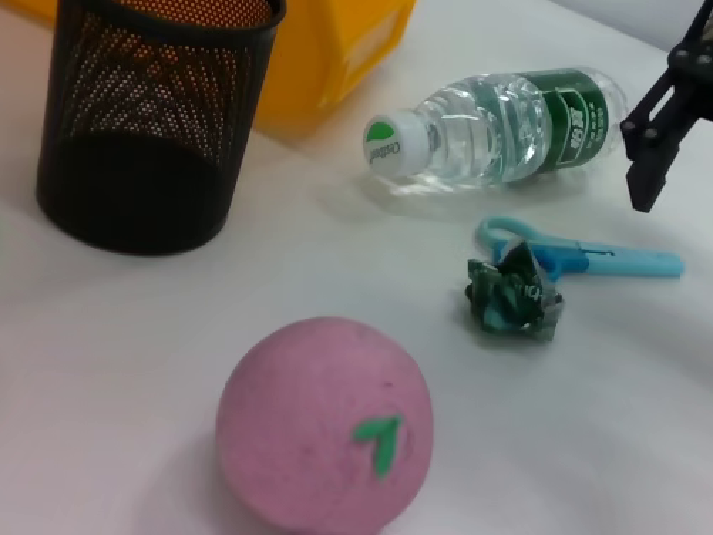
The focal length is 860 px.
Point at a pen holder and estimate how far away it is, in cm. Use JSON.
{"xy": [168, 22], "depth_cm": 29.0}
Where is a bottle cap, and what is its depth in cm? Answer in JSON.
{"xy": [396, 140], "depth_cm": 41.2}
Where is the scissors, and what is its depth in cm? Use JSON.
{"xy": [560, 256], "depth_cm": 42.7}
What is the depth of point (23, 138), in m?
0.38
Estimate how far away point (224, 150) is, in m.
0.34
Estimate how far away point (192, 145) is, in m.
0.33
